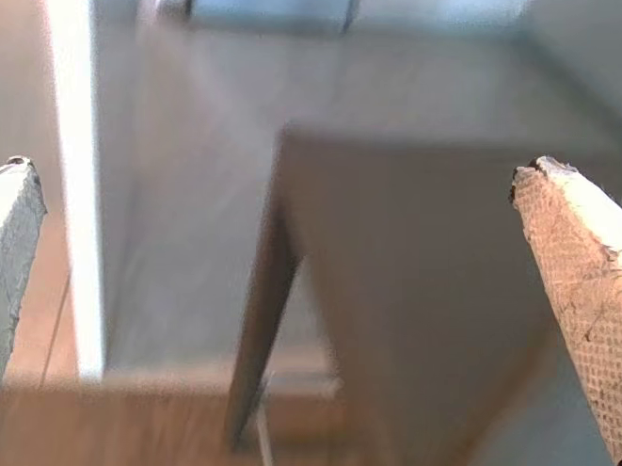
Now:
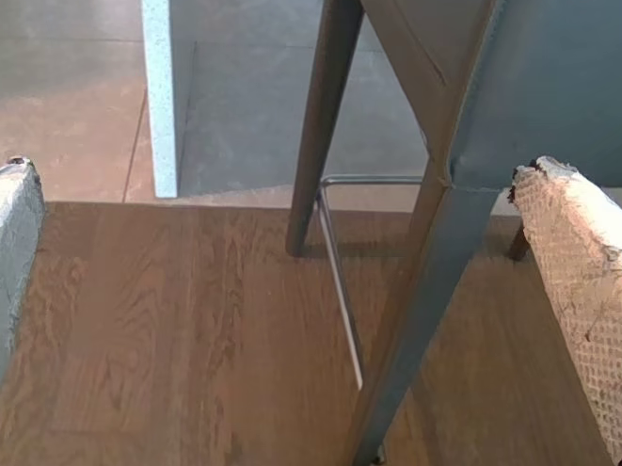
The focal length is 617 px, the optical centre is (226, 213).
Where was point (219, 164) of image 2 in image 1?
[152, 331]
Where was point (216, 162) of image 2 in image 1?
[150, 328]
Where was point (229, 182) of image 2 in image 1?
[162, 353]
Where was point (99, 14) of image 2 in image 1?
[36, 141]
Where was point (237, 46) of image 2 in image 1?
[180, 185]
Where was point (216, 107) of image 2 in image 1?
[154, 259]
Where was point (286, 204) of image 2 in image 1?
[224, 388]
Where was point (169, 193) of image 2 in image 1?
[95, 370]
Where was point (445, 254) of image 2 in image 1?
out of view
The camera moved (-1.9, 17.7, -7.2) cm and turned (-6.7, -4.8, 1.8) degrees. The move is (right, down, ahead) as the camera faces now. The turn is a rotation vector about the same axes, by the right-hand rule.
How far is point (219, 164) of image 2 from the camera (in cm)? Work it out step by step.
In image 1: (152, 331)
Lens distortion: small
Without the rotation = (152, 331) rotated by (6.7, 4.8, -1.8) degrees = (207, 258)
Disparity in y = 258 - 164 = 94 px
Pixels from centre = 258 - 213 = 45 px
Depth = (focal length * move down - pixels from centre * move ahead) / disparity = (617 * 17.7 - 45 * (-7.2)) / 94 = (10920.9 - (-324)) / 94 = 11244.9 / 94 = 119.6 cm
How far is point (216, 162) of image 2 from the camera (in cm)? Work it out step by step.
In image 1: (150, 328)
Lens distortion: small
Without the rotation = (150, 328) rotated by (6.7, 4.8, -1.8) degrees = (205, 256)
Disparity in y = 256 - 162 = 94 px
Pixels from centre = 256 - 213 = 43 px
Depth = (focal length * move down - pixels from centre * move ahead) / disparity = (617 * 17.7 - 43 * (-7.2)) / 94 = (10920.9 - (-309.6)) / 94 = 11230.5 / 94 = 119.5 cm
